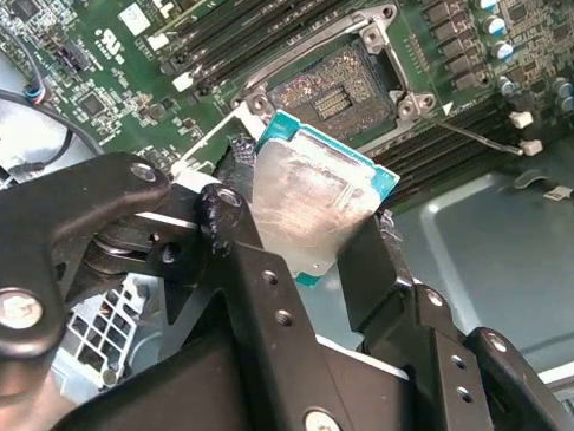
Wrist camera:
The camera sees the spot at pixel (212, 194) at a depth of 0.111 m.
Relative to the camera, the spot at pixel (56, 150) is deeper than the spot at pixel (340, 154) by 0.161 m.
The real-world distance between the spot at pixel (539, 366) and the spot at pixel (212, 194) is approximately 0.162 m.
